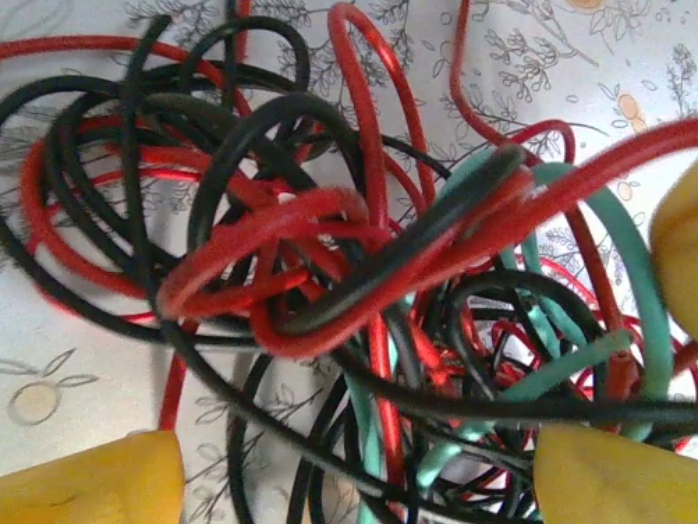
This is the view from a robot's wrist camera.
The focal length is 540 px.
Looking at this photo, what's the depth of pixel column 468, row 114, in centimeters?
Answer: That's 18.0 centimeters.
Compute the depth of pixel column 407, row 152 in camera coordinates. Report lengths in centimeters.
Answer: About 15.9 centimeters from the camera.
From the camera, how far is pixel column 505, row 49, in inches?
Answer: 7.8 inches.
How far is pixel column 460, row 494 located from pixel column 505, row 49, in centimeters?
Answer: Roughly 15.4 centimeters in a straight line.
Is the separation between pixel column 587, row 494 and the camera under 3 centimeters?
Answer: no
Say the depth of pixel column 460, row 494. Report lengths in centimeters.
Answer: Depth: 13.0 centimeters.
